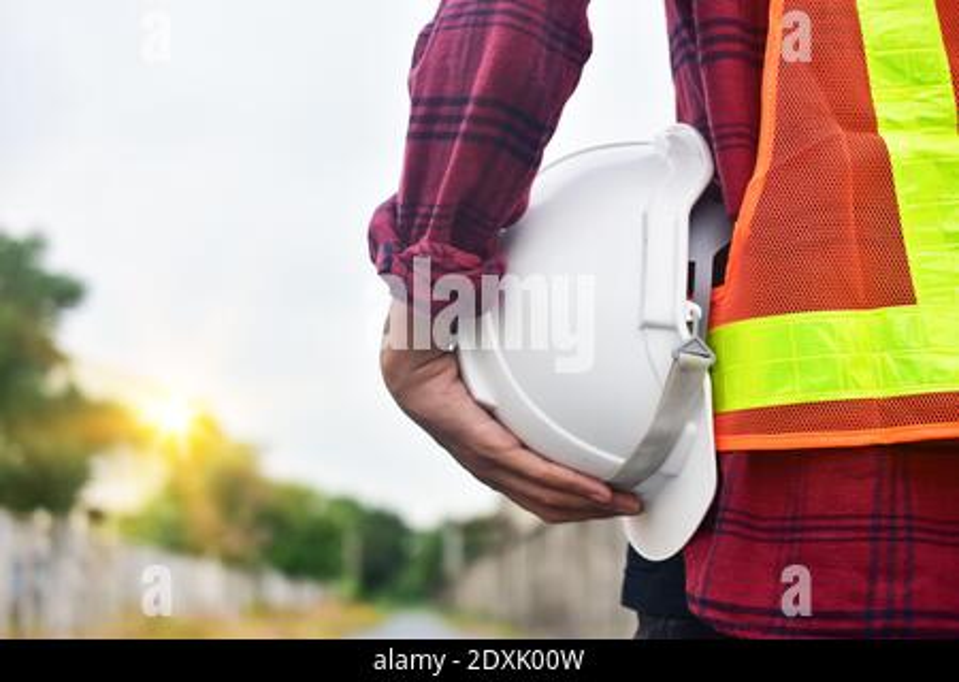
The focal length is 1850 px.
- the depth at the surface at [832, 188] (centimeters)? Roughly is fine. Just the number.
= 112
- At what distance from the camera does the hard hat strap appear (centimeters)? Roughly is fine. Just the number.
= 119
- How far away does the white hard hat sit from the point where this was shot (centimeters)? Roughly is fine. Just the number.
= 120
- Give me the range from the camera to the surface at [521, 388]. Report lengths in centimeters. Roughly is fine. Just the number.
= 124
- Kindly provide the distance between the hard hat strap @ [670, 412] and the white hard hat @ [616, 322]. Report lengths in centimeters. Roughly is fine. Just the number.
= 7
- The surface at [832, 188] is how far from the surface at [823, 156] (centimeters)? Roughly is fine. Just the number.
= 2
